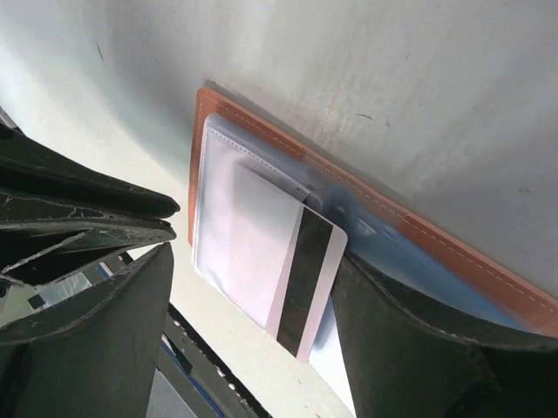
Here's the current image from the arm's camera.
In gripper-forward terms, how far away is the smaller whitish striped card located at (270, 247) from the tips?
0.3 inches
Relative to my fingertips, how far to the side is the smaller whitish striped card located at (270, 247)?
right by 0.3 inches
